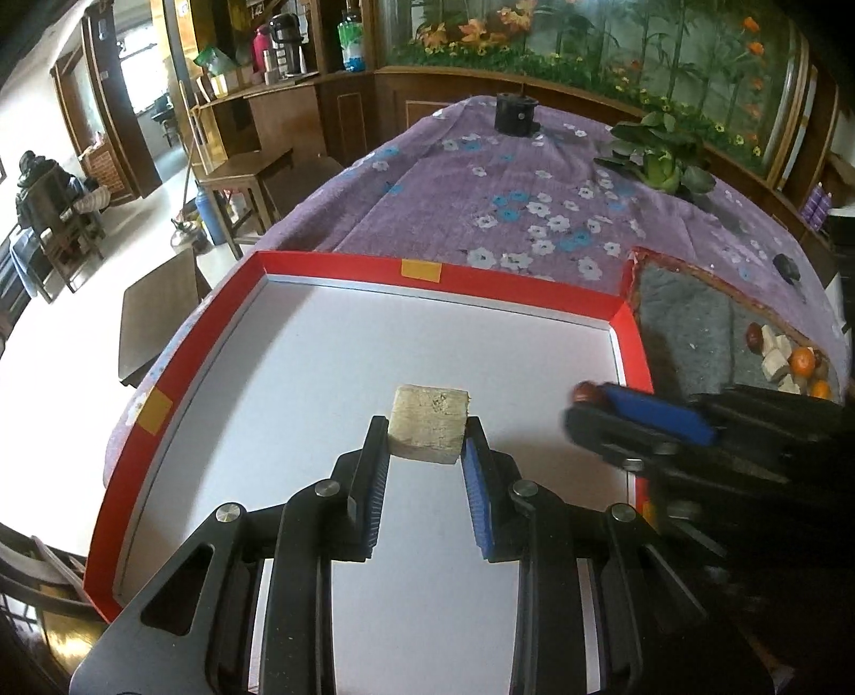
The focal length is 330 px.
Q1. If I push the green leafy plant at (672, 165) from its right side, will it move toward the centre or away from the centre of the photo?
A1. toward the centre

Q2. In pixel coordinates where y counts downward from the top row, which of the beige cube at (428, 418) or the green leafy plant at (672, 165) has the smaller y value?
A2. the green leafy plant

Q3. Would shifting the beige cube at (428, 418) to the right, in the camera's view, reduce its clearance from the green leafy plant at (672, 165)?
A3. yes

Q4. If a depth cutoff kept only the closer of the beige cube at (428, 418) and the green leafy plant at (672, 165), would the beige cube at (428, 418) be kept?
A4. yes

